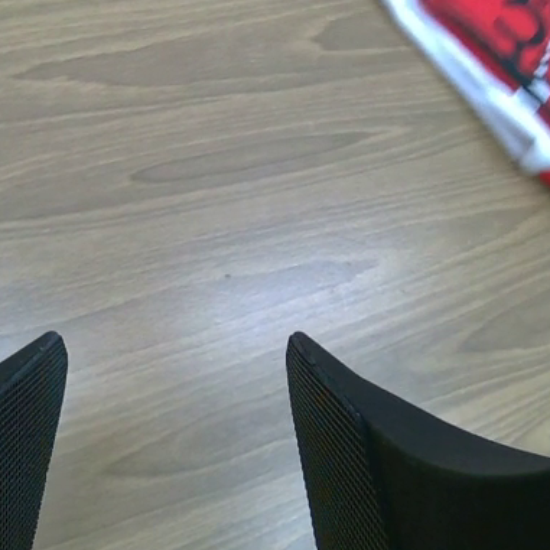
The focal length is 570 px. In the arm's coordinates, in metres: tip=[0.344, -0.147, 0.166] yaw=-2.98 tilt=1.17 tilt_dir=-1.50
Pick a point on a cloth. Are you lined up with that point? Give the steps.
Cloth: pixel (531, 12)
Going straight down, the gripper lands at: (124, 392)
Gap right in the picture ≈ 0.272 m
Gap up in the picture ≈ 0.263 m
Picture right, in the arm's axes = (cos(yaw), sin(yaw)) = (cos(-2.98), sin(-2.98)) = (-0.987, -0.161)
Picture up, in the arm's axes = (-sin(yaw), cos(yaw)) = (0.161, -0.987)
Move = gap right × picture right + gap up × picture up = 0.272 × (-0.987, -0.161) + 0.263 × (0.161, -0.987) = (-0.226, -0.303) m
Goal = tip + move = (0.344, -0.147) + (-0.226, -0.303) = (0.118, -0.450) m
Distance to move = √((-0.226)² + (-0.303)²) = 0.378 m
Lined up (within 0.02 m)? 0.378 ≥ 0.02, so no
